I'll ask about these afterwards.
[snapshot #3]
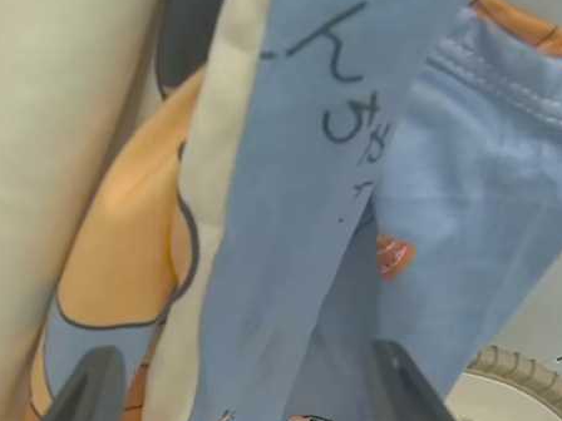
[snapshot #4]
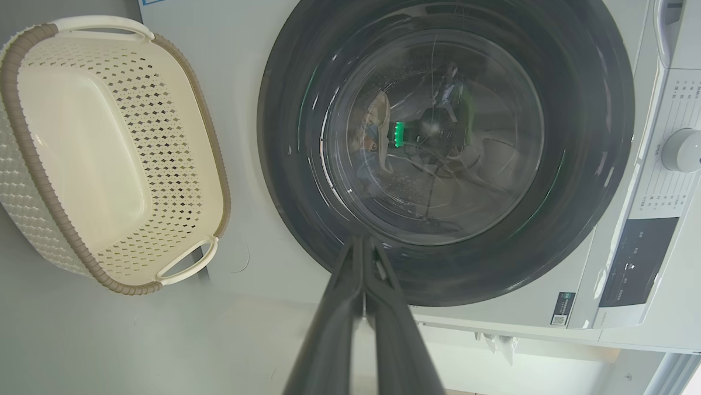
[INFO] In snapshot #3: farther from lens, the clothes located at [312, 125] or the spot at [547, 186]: The spot at [547, 186].
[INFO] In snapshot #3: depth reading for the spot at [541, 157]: 5 inches.
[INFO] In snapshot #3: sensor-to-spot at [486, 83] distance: 5 inches.
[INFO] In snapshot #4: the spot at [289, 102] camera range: 13 inches.
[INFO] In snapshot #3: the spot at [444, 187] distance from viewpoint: 6 inches.
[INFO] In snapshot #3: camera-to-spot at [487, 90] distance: 5 inches.
